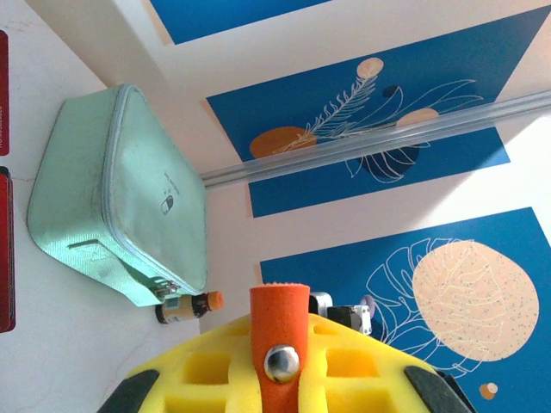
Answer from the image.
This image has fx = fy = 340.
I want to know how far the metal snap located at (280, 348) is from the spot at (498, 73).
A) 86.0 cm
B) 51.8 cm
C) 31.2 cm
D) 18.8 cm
A) 86.0 cm
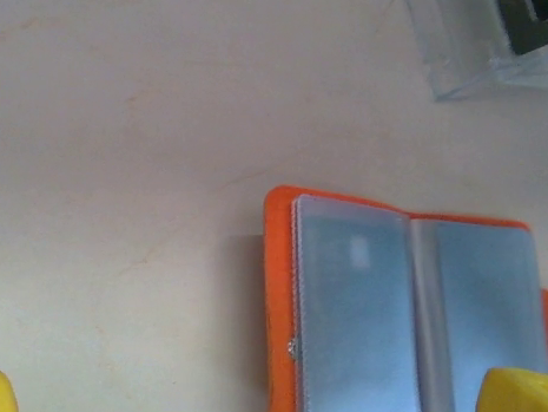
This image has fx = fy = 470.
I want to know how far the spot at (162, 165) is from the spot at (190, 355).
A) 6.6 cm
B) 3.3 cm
A) 6.6 cm
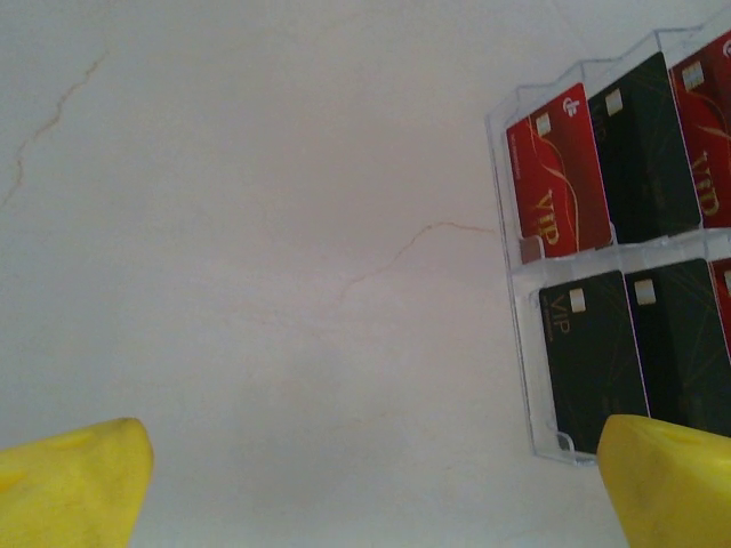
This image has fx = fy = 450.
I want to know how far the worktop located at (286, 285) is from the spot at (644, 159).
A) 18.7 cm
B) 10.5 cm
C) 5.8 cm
A) 18.7 cm
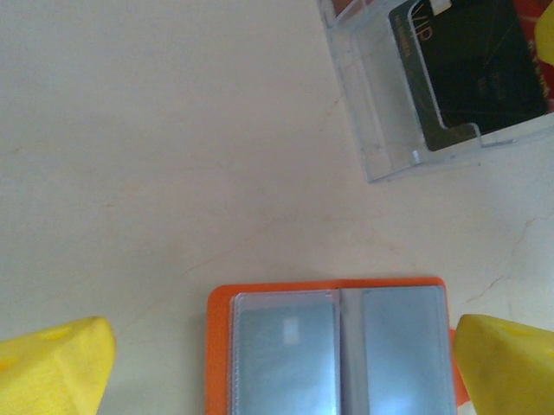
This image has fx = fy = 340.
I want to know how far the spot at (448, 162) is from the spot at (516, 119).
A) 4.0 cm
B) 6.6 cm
B) 6.6 cm
